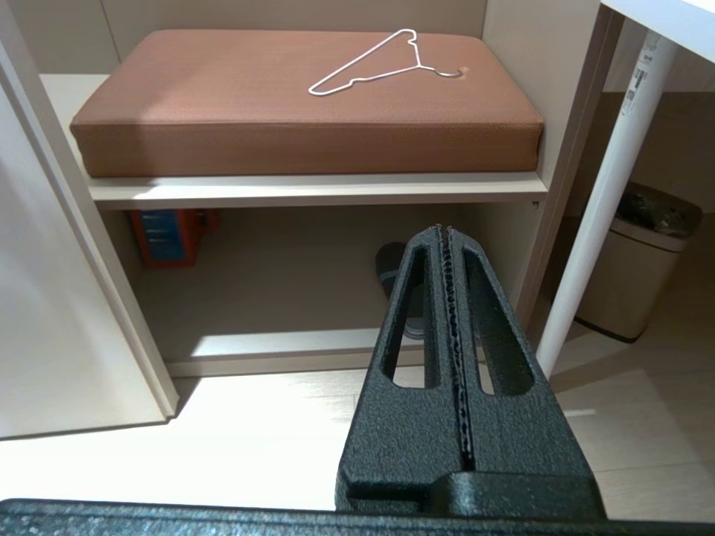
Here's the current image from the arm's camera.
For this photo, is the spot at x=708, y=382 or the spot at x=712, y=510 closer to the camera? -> spot at x=712, y=510
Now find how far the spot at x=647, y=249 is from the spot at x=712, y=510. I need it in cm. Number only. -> 46
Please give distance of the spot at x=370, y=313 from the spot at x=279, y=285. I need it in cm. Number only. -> 22
